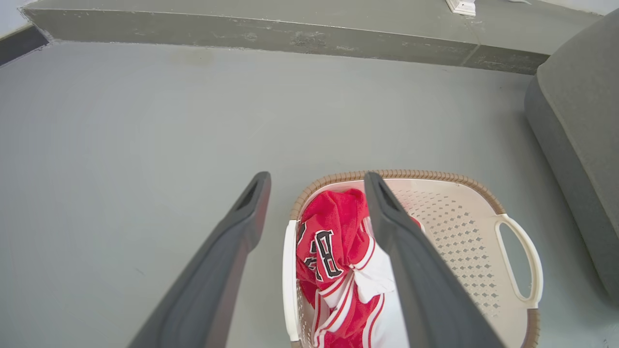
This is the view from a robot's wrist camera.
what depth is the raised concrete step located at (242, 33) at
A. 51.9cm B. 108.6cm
A

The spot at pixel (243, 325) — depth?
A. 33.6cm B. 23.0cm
A

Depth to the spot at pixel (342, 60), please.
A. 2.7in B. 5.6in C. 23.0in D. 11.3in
C

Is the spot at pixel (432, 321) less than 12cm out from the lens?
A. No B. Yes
B

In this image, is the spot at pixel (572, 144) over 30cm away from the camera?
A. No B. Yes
B

